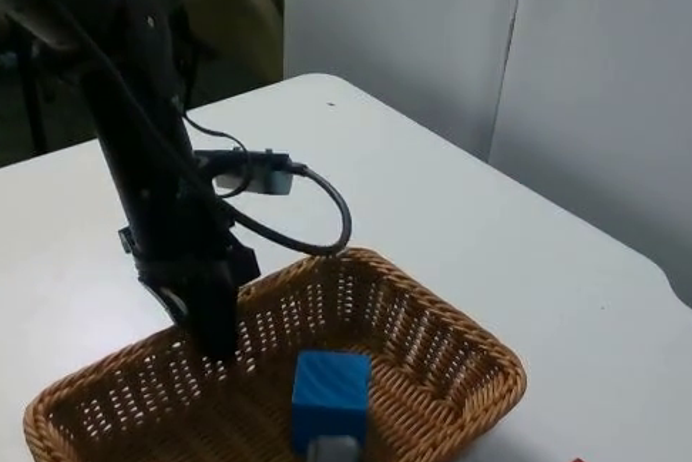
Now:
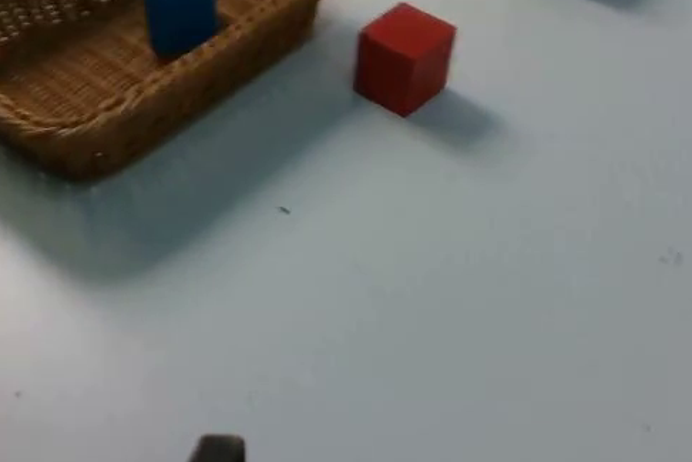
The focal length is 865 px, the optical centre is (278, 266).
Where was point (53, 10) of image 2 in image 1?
[195, 384]
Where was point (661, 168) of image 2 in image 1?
out of view
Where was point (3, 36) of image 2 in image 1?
[140, 412]
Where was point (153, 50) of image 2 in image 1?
[290, 452]
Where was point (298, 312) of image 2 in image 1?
out of view
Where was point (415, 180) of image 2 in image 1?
out of view
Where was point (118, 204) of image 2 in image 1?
out of view
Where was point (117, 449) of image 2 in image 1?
out of view
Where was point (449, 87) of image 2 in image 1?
out of view
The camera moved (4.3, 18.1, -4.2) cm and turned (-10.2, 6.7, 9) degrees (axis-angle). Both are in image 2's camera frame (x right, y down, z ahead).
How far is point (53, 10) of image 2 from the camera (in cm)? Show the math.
Match in image 1: (195, 384)
Lens distortion: small
Without the rotation = (195, 384) rotated by (10.2, -6.7, -9) degrees = (100, 250)
Disparity in y = 250 - 10 = 240 px
Pixels from centre = 250 - 266 = -16 px
Depth = (focal length * move down - pixels from centre * move ahead) / disparity = (865 * 18.1 - (-16) * (-4.2)) / 240 = (15656.5 - 67.2) / 240 = 15589.3 / 240 = 65.0 cm
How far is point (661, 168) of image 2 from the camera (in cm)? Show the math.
Match in image 1: out of view, so can't triangulate
Estimated depth: about 57.2 cm
